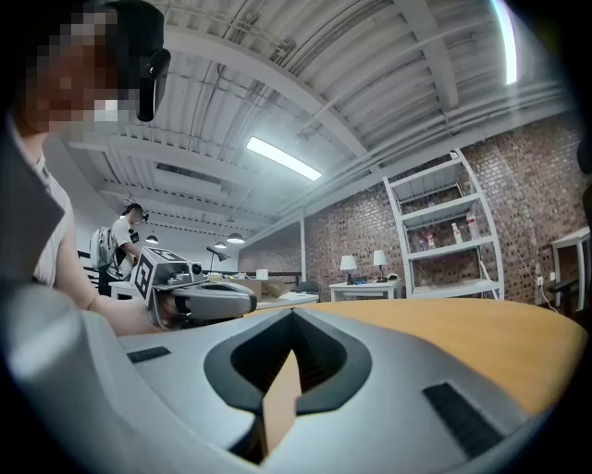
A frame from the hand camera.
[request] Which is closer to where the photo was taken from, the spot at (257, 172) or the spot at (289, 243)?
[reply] the spot at (257, 172)
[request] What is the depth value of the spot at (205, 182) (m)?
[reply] 2.38 m
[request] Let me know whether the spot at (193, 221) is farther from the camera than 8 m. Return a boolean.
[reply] false
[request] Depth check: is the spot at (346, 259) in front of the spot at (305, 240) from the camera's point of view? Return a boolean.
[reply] true
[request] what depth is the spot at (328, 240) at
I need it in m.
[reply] 2.83 m
